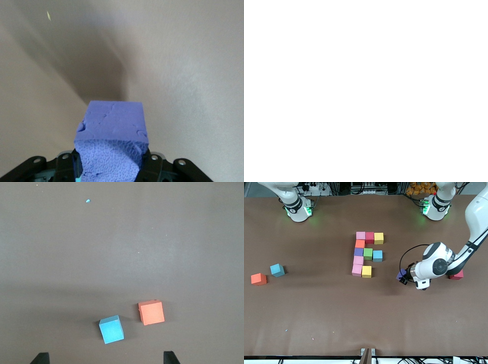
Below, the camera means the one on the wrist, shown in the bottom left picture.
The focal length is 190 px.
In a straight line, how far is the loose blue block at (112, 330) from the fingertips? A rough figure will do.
41 cm

